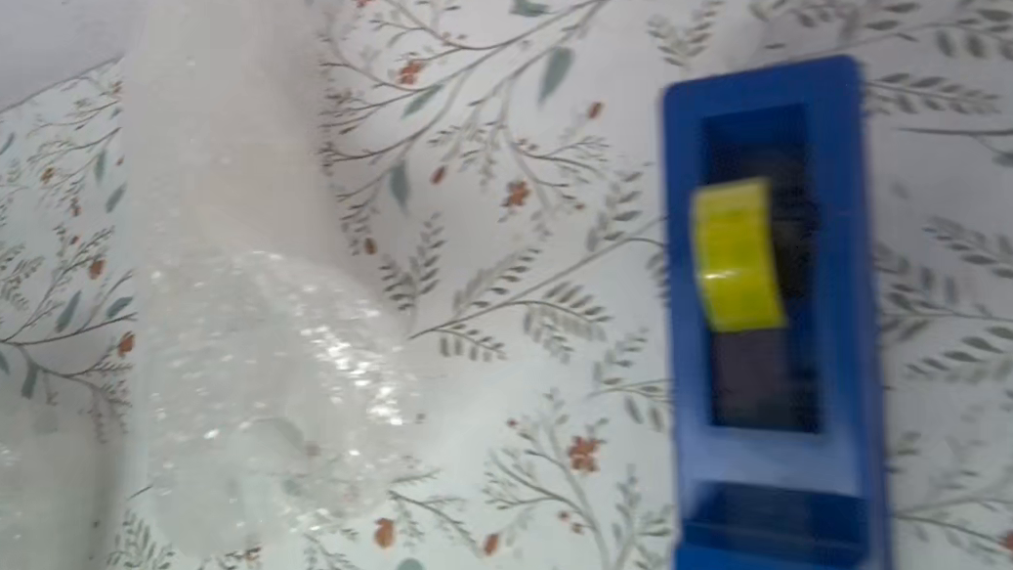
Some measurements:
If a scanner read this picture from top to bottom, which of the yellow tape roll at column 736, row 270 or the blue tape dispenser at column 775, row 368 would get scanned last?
The blue tape dispenser.
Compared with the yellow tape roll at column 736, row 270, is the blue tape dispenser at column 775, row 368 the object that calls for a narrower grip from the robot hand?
No.
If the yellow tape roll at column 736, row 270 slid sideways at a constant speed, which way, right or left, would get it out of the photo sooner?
Right.
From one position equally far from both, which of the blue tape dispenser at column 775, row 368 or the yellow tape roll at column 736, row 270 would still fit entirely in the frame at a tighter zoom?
The yellow tape roll.
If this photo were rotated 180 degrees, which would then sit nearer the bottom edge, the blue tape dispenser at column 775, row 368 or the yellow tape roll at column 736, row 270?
The yellow tape roll.
